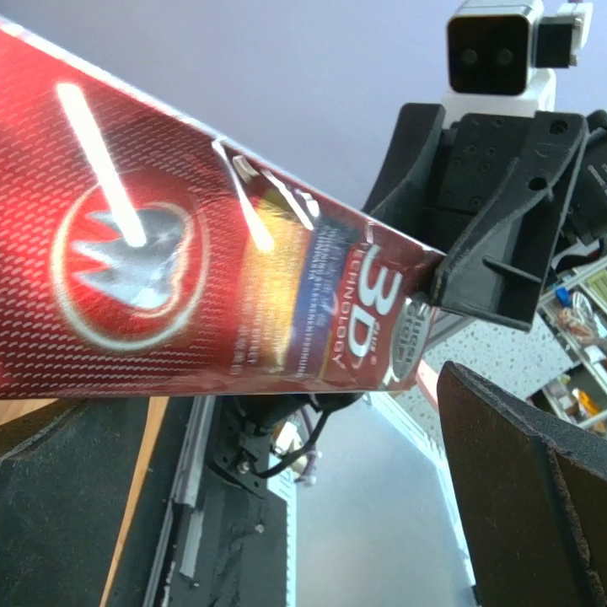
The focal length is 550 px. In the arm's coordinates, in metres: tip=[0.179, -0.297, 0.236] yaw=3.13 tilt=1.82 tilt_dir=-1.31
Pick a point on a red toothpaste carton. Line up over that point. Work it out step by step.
Red toothpaste carton: pixel (103, 240)
Spot straight below the gripper: (292, 378)
Gap right in the picture ≈ -0.062 m
Gap up in the picture ≈ -0.038 m, ignoring height (the point only appears above the landing spot because of the viewpoint)
Picture right, in the arm's axes = (cos(yaw), sin(yaw)) = (cos(3.13), sin(3.13)) = (-1.000, 0.012)
Picture up, in the arm's axes = (-sin(yaw), cos(yaw)) = (-0.012, -1.000)
Move = gap right · picture right + gap up · picture up = -0.062 · (-1.000, 0.012) + (-0.038) · (-0.012, -1.000) = (0.062, 0.037) m
New position = tip + move = (0.179, -0.297) + (0.062, 0.037) = (0.241, -0.260) m
Distance to move = √(0.062² + 0.037²) = 0.072 m
Lined up already (within 0.02 m)? 0.072 ≥ 0.02, so no
